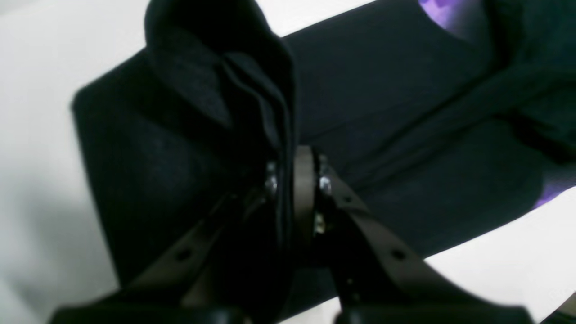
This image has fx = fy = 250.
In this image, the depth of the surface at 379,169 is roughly 168 mm.
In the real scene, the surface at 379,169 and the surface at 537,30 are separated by 150 mm, point to point.
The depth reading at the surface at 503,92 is 169 mm.
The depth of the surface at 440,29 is 175 mm.
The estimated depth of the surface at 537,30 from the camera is 169 mm.
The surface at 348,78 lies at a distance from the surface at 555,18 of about 155 mm.
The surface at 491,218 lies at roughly 167 mm from the camera.
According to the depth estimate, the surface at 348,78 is 173 mm from the camera.
